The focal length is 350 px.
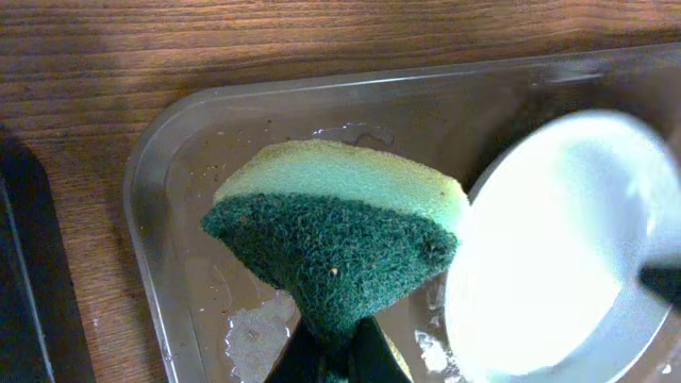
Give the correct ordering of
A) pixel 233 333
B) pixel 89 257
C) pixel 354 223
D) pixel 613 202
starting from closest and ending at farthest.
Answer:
pixel 354 223
pixel 89 257
pixel 233 333
pixel 613 202

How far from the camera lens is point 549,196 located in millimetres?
224

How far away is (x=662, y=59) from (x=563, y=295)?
17.5 centimetres

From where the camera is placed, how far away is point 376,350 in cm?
6.4

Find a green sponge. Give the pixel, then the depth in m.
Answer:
[341, 228], 0.075 m

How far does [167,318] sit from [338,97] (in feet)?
0.45

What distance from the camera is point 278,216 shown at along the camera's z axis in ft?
0.26

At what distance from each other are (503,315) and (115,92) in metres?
0.26

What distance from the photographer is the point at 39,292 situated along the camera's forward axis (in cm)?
12.4

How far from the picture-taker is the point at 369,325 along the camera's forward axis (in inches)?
2.96

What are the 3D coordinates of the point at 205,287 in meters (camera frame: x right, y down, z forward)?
(-0.069, 0.048, 0.175)

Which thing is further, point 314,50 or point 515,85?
point 515,85

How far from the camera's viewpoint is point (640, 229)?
25.0cm

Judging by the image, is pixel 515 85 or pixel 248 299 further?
pixel 515 85

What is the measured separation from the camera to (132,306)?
0.17 m

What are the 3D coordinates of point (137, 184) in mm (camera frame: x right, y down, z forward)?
(-89, -3, 149)

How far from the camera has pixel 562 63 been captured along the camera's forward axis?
0.21m
